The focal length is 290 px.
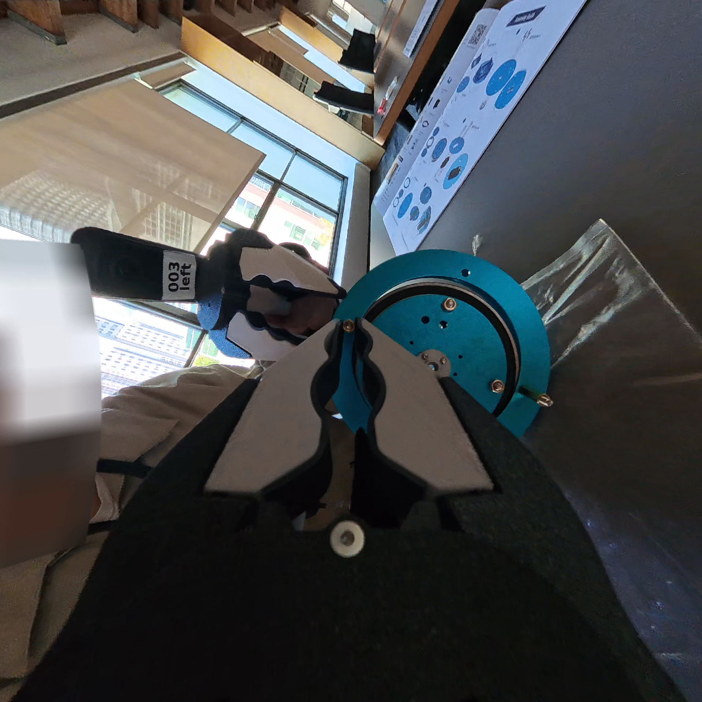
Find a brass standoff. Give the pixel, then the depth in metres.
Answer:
(545,399), 0.143 metres

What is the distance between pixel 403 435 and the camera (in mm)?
75

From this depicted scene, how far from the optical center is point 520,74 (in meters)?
0.288

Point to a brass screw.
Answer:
[348, 325]

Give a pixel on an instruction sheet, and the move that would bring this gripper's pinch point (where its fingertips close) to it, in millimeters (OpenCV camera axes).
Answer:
(475, 114), offset (147, -263, 194)

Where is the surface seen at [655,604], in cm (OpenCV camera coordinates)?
(10.3, 8.6, 10.0)

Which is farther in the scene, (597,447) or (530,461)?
(597,447)

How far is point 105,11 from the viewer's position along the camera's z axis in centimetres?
302.7

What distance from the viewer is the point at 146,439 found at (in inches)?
12.54

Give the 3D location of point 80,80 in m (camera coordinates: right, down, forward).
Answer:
(-2.214, -2.211, 2.411)

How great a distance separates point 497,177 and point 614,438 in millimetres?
245

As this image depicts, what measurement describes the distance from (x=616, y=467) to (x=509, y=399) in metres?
0.048

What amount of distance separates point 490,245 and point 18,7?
13.903ft

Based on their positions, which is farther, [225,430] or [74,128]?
[74,128]

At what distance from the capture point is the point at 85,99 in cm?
243.9

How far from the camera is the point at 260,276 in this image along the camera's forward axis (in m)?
0.201

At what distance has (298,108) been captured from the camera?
153.05 inches

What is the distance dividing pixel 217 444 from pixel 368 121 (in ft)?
17.682

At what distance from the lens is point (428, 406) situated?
0.084 m
